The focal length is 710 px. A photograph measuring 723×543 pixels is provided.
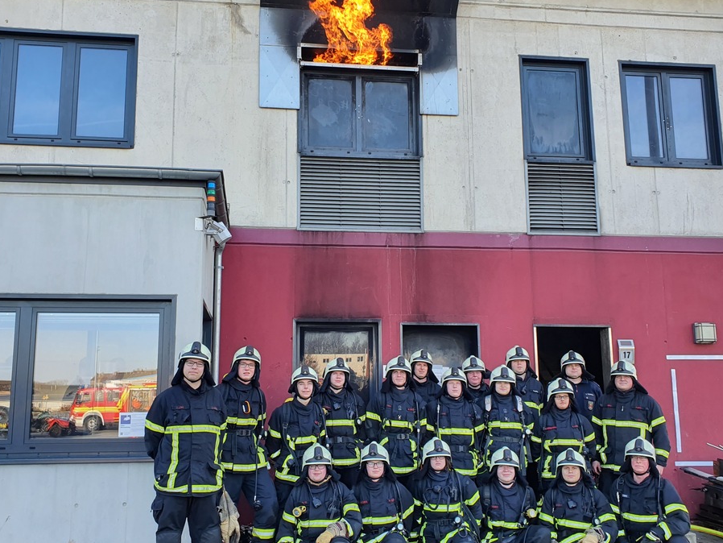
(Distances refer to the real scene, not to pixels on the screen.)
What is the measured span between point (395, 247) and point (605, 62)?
4194mm

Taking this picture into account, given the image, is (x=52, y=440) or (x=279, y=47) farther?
(x=279, y=47)

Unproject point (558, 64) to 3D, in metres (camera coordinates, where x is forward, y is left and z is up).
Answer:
(10.38, -2.86, 3.01)

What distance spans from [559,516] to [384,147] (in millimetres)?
5329

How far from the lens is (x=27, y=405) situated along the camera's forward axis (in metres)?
6.61

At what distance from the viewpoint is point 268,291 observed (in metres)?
9.13

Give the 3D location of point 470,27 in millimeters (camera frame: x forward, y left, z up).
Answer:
(10134, -1548, 3457)

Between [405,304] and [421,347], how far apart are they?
647 millimetres

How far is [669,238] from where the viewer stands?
998 centimetres

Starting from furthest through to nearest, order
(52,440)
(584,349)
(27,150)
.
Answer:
1. (584,349)
2. (27,150)
3. (52,440)

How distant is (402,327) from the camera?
936 cm

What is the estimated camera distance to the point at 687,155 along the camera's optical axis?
1042cm

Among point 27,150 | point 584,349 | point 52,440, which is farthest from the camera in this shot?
point 584,349

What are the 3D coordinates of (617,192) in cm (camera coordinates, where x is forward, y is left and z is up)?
(1005, -360, 110)

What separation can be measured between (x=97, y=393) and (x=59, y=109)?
169 inches

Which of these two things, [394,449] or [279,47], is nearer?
[394,449]

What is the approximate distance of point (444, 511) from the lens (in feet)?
21.9

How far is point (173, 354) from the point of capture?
269 inches

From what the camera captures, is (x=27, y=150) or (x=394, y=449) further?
(x=27, y=150)

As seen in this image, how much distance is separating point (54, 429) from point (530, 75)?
7.74m

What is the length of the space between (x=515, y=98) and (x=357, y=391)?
463cm

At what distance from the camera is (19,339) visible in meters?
6.70

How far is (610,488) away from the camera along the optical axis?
717 centimetres
